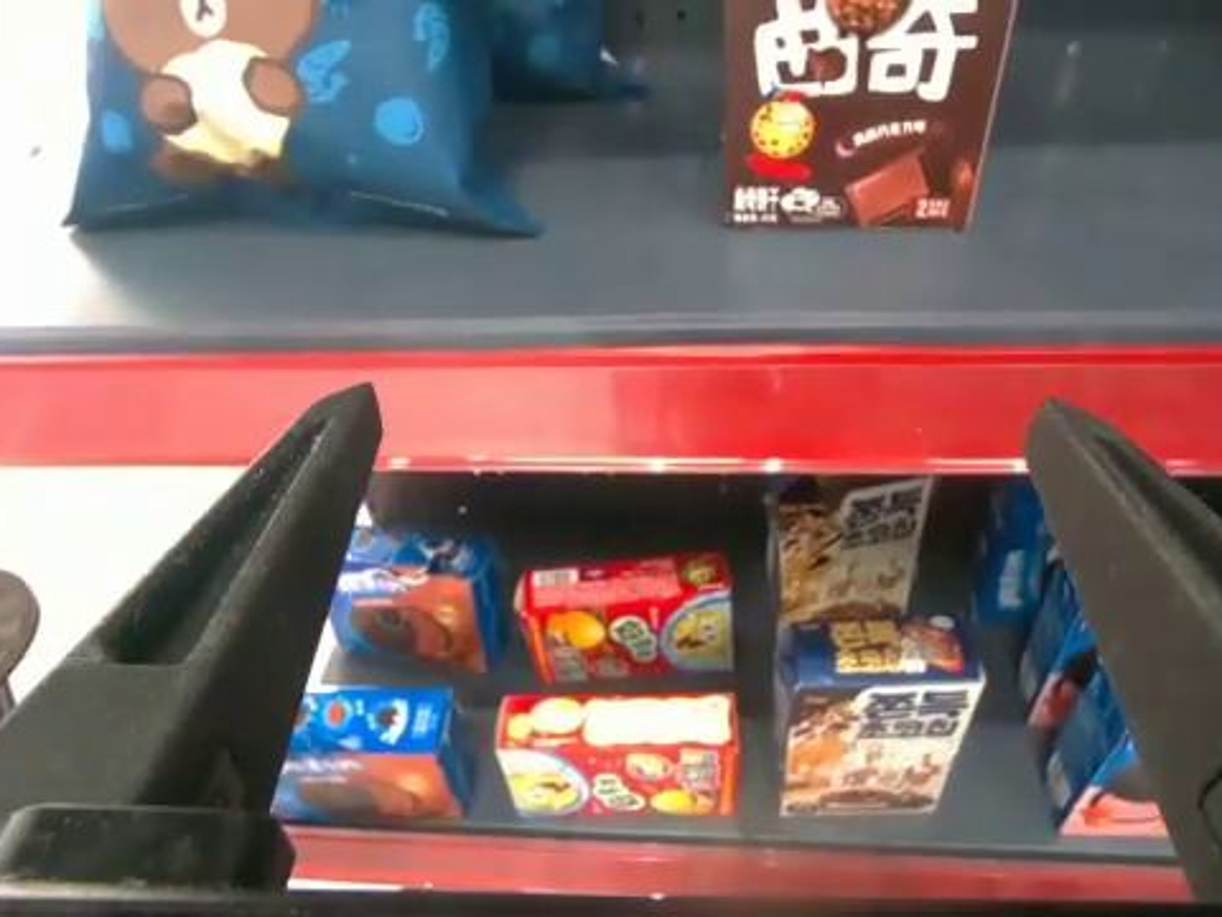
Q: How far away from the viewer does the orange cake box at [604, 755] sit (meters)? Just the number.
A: 0.529
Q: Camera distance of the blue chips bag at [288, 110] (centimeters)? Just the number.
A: 29.5
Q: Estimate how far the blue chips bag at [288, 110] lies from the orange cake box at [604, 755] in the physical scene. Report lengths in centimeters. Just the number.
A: 40.1
